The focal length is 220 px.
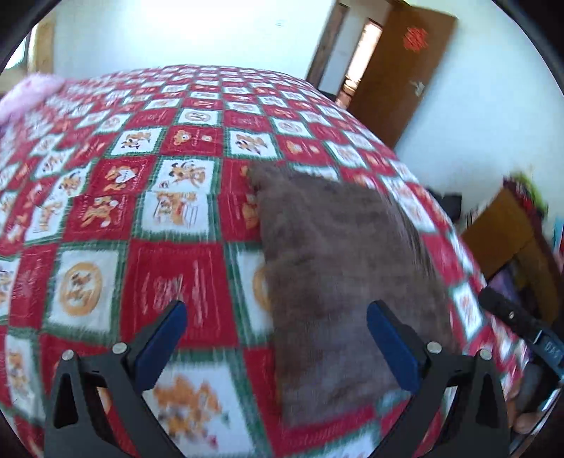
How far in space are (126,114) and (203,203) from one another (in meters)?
0.347

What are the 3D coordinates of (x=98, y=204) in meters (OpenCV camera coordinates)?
(-0.201, -0.041, 0.181)

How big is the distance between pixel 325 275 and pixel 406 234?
0.170m

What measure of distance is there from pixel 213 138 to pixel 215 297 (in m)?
0.261

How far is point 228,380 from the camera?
12.6 centimetres

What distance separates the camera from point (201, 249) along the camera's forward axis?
185mm

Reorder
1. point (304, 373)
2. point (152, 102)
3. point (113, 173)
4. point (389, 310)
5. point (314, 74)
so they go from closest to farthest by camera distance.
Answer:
point (389, 310)
point (304, 373)
point (113, 173)
point (152, 102)
point (314, 74)

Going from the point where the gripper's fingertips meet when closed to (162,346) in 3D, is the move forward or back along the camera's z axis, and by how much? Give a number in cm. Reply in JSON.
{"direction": "back", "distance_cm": 5.5}

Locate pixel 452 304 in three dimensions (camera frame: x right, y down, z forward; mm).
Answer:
(253, 91, 220)

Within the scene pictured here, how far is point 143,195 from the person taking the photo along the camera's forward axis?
0.674ft

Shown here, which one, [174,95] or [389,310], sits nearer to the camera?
[389,310]

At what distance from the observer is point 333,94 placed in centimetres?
335.2

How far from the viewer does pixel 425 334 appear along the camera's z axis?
0.167 metres

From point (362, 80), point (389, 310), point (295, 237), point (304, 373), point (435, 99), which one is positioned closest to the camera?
point (389, 310)

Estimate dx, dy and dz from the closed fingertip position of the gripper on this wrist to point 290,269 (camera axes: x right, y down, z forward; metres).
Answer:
(0.012, -0.013, 0.034)

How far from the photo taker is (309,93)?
67.4cm

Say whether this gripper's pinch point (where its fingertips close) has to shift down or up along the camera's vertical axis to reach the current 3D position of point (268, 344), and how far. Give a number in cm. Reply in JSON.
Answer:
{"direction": "down", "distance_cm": 4.3}

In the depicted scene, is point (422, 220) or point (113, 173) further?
point (422, 220)

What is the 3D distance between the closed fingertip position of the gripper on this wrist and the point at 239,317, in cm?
4.6

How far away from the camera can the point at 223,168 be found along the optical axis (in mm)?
268

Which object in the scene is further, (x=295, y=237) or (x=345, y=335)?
(x=295, y=237)

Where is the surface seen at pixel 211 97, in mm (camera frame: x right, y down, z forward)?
(-163, -368, 447)

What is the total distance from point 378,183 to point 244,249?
294 millimetres

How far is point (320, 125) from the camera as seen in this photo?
46.6 cm

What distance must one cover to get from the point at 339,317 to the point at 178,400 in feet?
0.418

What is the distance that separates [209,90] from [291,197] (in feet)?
1.702

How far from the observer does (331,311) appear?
14.0 centimetres
